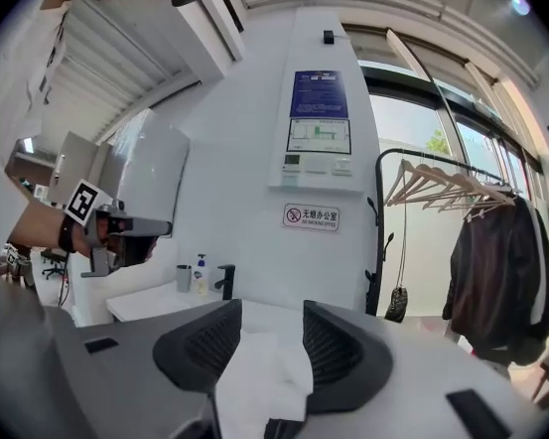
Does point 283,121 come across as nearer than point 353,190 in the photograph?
No

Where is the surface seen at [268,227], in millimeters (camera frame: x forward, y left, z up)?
(689, 28, -39)

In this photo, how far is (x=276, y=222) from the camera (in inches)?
26.94

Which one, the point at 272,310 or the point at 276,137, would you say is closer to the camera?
the point at 272,310

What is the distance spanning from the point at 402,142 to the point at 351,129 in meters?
0.684

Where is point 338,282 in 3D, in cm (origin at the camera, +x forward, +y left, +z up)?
(56.6, -26.5, -26.1)

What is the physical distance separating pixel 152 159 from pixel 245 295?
0.853m

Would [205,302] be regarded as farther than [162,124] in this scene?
No

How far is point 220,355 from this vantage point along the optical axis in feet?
0.210

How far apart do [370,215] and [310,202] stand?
0.265 meters

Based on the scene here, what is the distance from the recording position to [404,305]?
399mm

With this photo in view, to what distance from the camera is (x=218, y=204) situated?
76.5cm

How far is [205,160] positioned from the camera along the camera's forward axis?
830 millimetres

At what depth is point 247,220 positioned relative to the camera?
71.6 centimetres

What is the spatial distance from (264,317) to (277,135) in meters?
0.832

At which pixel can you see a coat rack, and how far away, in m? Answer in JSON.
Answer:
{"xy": [380, 207], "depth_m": 0.511}

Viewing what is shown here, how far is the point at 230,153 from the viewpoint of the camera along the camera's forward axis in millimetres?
795

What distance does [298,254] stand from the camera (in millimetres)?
636
